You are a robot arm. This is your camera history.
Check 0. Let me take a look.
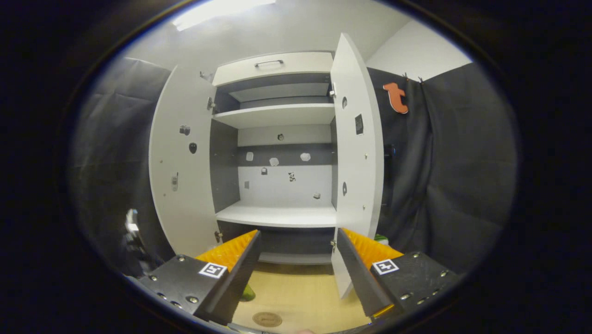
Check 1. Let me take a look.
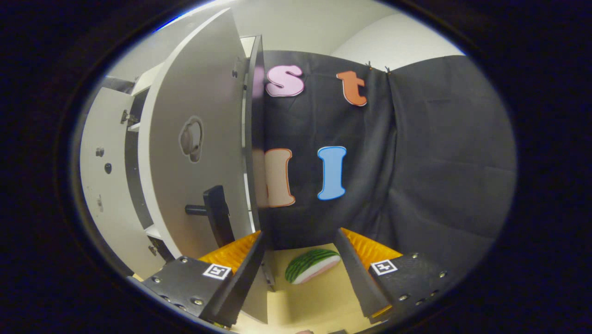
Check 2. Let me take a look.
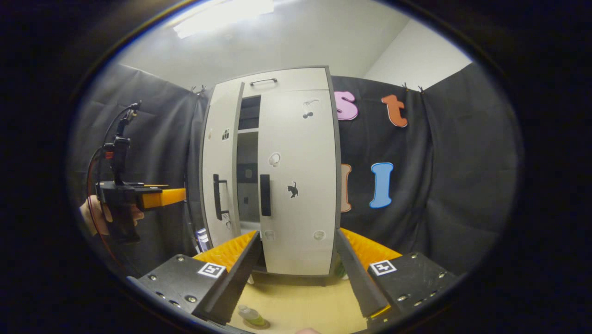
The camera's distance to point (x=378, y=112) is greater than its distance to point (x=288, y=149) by 315mm.
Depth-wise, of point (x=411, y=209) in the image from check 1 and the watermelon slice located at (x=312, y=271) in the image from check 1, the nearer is the watermelon slice located at (x=312, y=271) in the image from check 1.
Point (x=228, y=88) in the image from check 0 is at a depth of 496mm.
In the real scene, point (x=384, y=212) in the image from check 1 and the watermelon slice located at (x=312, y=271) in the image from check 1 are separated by 676mm, point to point.
